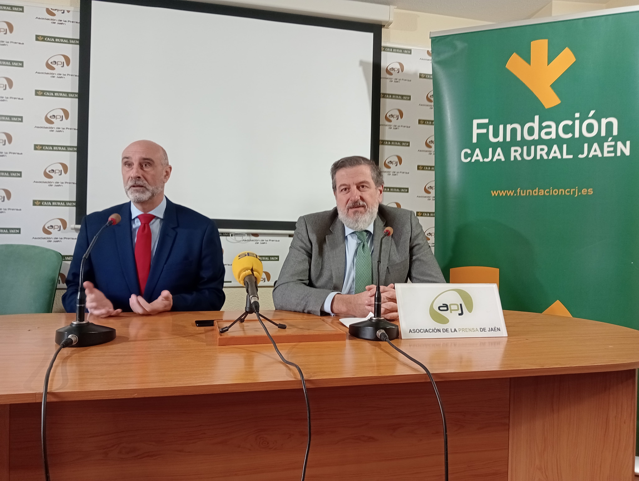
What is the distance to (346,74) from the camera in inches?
126

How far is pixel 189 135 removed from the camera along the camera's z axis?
296cm

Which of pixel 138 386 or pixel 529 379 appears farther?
pixel 529 379

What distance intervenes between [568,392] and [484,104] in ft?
5.44

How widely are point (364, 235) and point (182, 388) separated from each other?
1355 mm

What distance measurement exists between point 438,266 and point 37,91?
2.58m

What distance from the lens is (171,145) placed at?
9.62ft

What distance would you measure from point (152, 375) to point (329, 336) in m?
0.53

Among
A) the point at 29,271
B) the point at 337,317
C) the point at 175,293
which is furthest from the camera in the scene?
the point at 29,271

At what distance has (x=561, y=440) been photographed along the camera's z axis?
1213mm

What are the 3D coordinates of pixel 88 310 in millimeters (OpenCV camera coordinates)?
(-819, 247, 1604)

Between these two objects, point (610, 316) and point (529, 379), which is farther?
point (610, 316)

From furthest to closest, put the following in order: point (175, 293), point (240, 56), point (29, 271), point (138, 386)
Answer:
point (240, 56), point (29, 271), point (175, 293), point (138, 386)

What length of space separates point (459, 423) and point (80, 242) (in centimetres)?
171

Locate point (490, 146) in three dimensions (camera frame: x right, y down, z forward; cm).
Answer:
(90, -50, 239)

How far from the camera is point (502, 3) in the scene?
10.8 feet

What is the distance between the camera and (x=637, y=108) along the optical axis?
2123 millimetres

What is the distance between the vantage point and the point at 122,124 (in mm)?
2838

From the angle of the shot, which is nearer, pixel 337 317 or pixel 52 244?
pixel 337 317

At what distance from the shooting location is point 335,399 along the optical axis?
111cm

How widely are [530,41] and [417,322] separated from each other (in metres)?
1.76

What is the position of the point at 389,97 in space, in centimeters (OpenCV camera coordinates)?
(52, -106, 335)

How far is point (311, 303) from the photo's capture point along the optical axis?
5.84 ft
